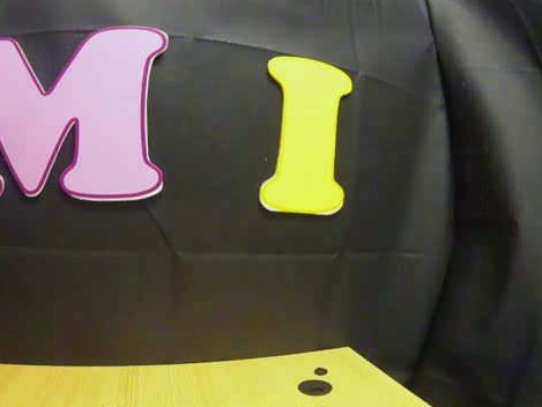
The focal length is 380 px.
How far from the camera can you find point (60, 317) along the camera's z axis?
1.743ft

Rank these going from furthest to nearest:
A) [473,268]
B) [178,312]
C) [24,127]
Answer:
[473,268] → [178,312] → [24,127]

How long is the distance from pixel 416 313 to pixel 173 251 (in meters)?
0.64

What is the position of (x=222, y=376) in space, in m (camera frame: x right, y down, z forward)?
(-0.078, 0.352, 0.592)

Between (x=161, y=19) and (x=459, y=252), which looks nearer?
(x=161, y=19)

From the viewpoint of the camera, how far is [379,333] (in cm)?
81.3

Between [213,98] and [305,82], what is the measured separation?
17.7cm

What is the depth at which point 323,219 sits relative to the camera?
69.8 cm

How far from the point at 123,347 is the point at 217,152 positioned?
432mm

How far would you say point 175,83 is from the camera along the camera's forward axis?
558mm

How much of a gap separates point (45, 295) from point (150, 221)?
0.24 metres

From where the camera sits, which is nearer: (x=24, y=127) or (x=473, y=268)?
(x=24, y=127)

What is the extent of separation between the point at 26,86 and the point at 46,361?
560 mm

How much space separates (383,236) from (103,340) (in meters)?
0.61

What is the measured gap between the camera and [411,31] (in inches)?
29.47

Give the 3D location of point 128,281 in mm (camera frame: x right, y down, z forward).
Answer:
(-238, 146, 571)

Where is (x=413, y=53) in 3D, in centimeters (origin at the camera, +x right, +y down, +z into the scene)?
(34.4, -40.4, 75.1)

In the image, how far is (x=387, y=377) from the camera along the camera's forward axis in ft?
2.08

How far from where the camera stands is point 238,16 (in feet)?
1.93

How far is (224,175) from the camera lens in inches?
23.99

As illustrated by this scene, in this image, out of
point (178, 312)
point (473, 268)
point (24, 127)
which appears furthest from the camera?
point (473, 268)

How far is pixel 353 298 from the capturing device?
0.76 meters
